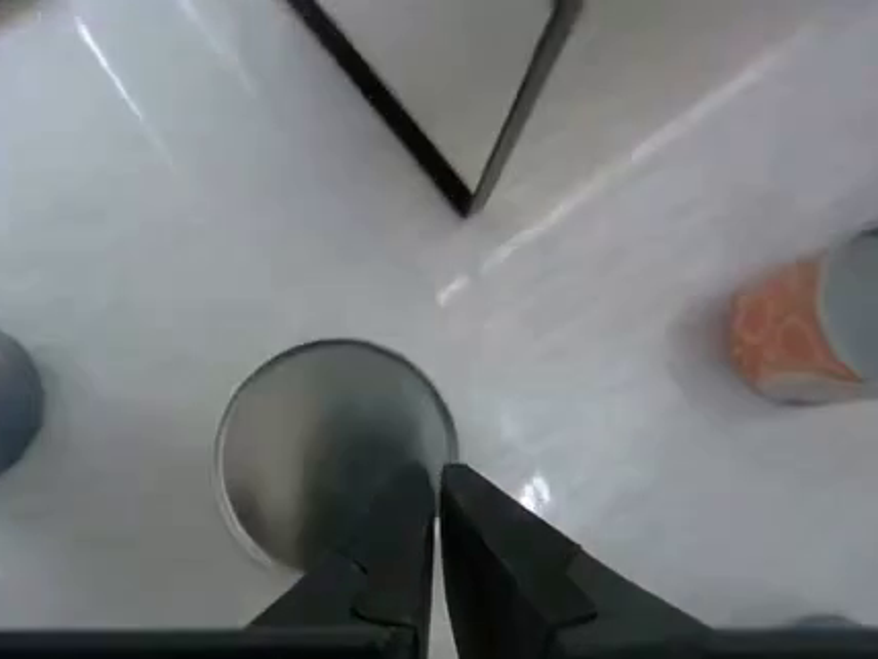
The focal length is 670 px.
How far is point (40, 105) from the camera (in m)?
0.285
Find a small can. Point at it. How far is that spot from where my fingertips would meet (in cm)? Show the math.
Where the fingertips would meet: pixel (437, 492), depth ≈ 11.0 cm
Small can: pixel (858, 325), depth ≈ 22.6 cm
Ahead = object depth - fingertip depth = 22.6 - 11.0 = 11.6 cm
Right of the fingertips ≈ 15.6 cm
Down from the fingertips ≈ -3.6 cm
Straight-line distance = sqrt(ahead^2 + right^2 + down^2) = sqrt(11.6^2 + 15.6^2 + (-3.6)^2) = 19.8 cm
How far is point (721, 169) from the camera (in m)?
0.292
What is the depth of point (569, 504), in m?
0.272
